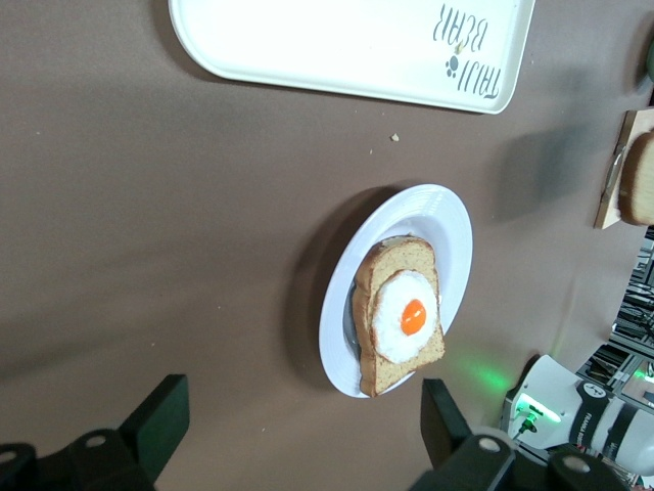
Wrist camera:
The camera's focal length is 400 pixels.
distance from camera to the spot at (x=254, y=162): 27.4 cm
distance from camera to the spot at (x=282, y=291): 32.5 cm
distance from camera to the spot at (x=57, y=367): 23.0 cm
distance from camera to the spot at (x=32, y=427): 23.1 cm
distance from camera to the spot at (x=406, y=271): 37.9 cm
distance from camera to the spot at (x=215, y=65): 23.1 cm
